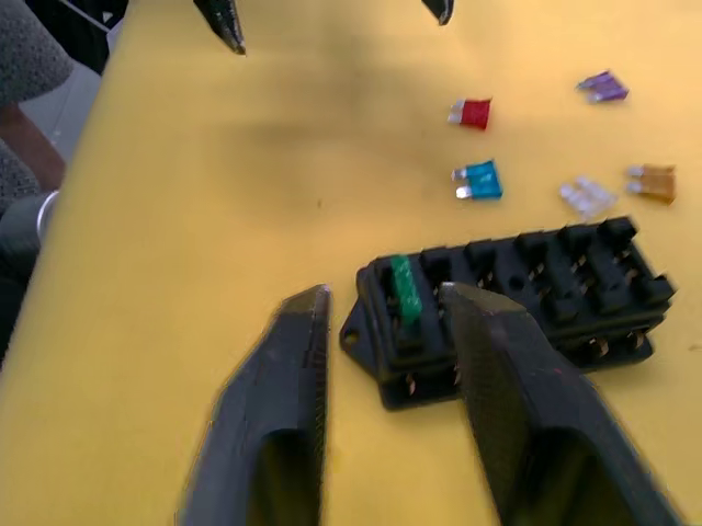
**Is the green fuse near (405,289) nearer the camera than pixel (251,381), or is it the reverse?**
That's pixel (251,381).

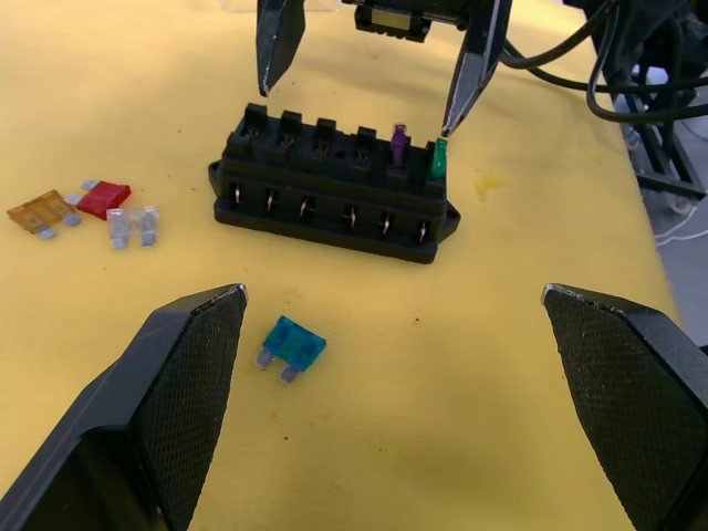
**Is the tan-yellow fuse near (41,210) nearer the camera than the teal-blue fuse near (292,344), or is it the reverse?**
That's the teal-blue fuse.

